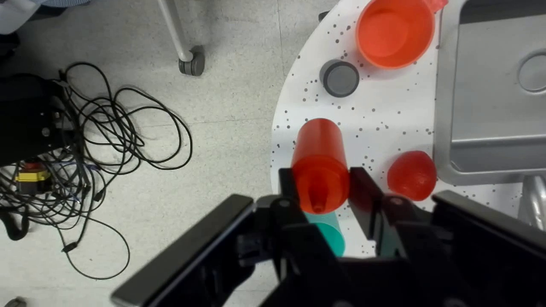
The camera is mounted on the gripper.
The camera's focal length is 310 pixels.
Depth-wise, which is further back, point (266, 97) or the cup at (334, 236)?
Answer: I think point (266, 97).
what depth is the dark grey cylinder at (341, 79) at
I need it in centimetres.
Answer: 24.2 centimeters or so.
Point (103, 208) — depth, in centimetres?
Answer: I'd say 102.8 centimeters.
Find which of point (448, 171) and point (132, 109) lies farther from the camera.
Answer: point (132, 109)
For this photo, is point (26, 271) or point (305, 99) closer to the camera?
Answer: It's point (305, 99).
Is point (518, 55) nearer than 20 centimeters to the camera or not?
Answer: no
